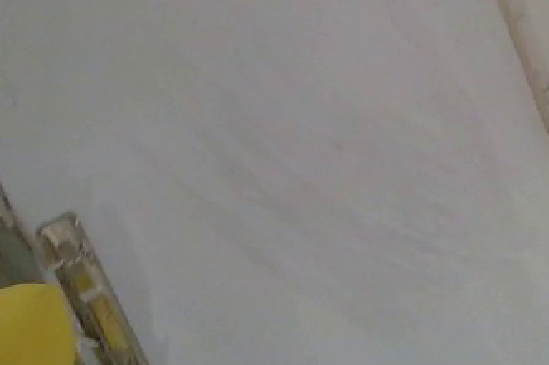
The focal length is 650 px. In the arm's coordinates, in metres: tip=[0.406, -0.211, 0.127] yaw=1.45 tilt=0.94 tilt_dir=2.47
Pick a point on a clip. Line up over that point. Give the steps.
Clip: at (97, 340)
Spot straight below the gripper: (136, 299)
Error right in the image ≈ -0.010 m
Error up in the image ≈ -0.010 m
Image right, in the arm's axes = (cos(yaw), sin(yaw)) = (cos(1.45), sin(1.45)) = (0.121, 0.993)
Image up, in the arm's axes = (-sin(yaw), cos(yaw)) = (-0.993, 0.121)
Move = error right * image right + error up * image up = -0.010 * (0.121, 0.993) + (-0.010) * (-0.993, 0.121) = (0.009, -0.011) m
Target = tip + move = (0.406, -0.211) + (0.009, -0.011) = (0.415, -0.222) m
Length of the move = sqrt(0.009^2 + (-0.011)^2) = 0.014 m
Lined up already (within 0.02 m)? 0.014 < 0.02, so yes
